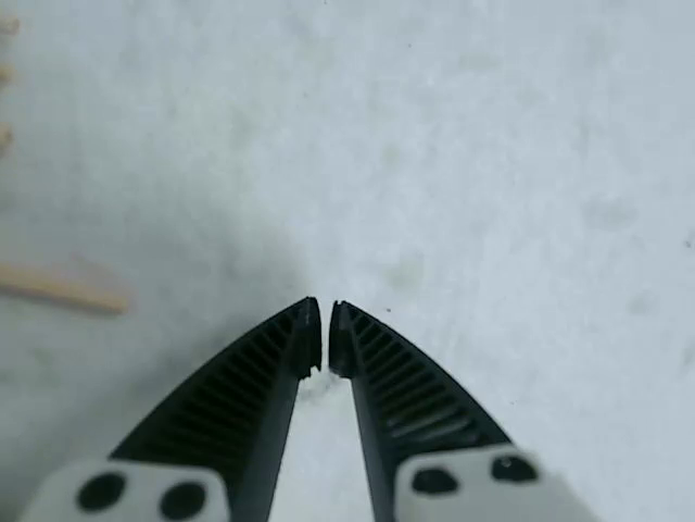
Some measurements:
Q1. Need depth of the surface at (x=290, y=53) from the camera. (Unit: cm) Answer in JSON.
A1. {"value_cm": 13.2}

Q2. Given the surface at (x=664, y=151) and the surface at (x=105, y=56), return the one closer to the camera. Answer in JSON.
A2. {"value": "surface at (x=105, y=56)"}

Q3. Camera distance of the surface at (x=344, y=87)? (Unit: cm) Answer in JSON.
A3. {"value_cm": 13.7}

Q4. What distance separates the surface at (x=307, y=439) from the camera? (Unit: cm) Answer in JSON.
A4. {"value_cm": 13.6}

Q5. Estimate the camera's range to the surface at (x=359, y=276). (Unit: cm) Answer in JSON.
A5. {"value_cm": 14.0}

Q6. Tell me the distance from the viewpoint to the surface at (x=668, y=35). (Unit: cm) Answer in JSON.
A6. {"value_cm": 17.4}

